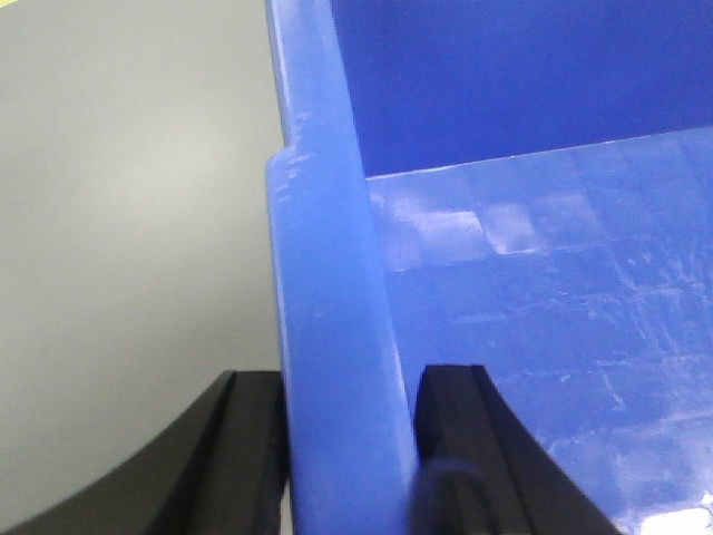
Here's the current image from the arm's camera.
[request] I want to know how far the spot at pixel (443, 490) is from the camera.
[reply] 3.0 inches
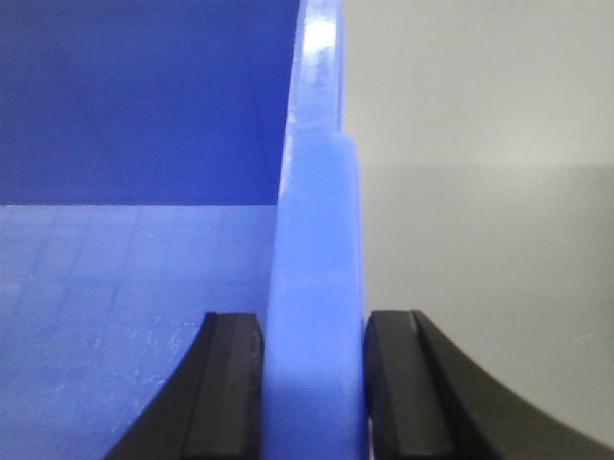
[request] I want to know how far the spot at pixel (158, 116) is from the camera.
[reply] 10.9 inches
